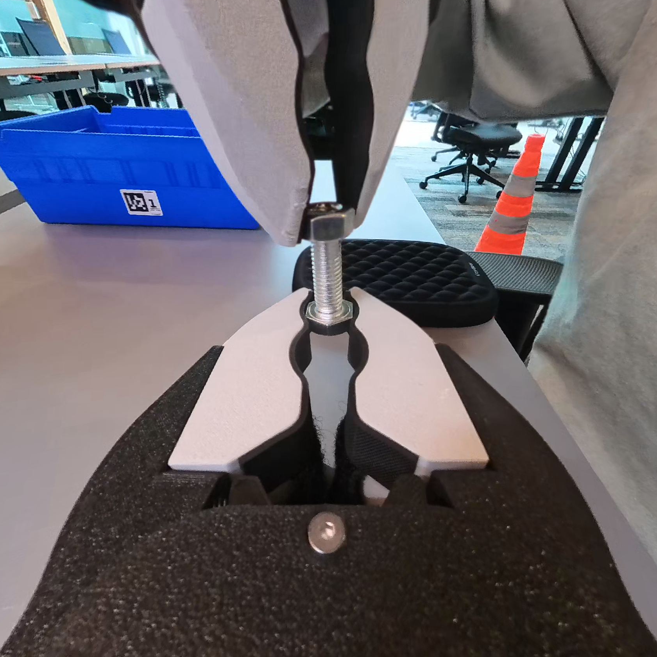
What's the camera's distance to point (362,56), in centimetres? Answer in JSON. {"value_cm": 7.3}
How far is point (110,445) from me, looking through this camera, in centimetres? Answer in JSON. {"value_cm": 17.7}
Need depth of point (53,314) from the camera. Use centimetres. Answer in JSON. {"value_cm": 25.5}
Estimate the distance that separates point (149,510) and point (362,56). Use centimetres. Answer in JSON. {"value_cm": 10.8}
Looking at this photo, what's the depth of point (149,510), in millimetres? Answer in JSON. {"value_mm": 58}
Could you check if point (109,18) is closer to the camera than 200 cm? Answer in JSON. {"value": false}
